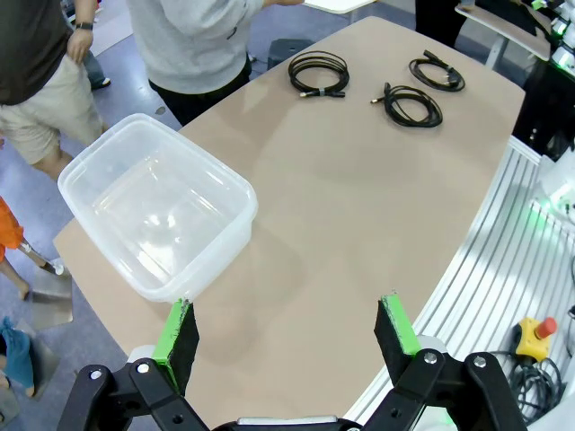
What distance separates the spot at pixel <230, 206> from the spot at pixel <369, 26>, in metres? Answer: I get 0.834 metres.
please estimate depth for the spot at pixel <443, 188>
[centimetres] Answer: Roughly 58.0 centimetres.
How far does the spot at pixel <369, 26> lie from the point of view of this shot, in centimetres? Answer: Roughly 92.7 centimetres.
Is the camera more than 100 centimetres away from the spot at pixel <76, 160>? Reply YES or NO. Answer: NO
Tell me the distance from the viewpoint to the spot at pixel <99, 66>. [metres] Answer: About 2.149 metres.
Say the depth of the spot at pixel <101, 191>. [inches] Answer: Its depth is about 22.1 inches.
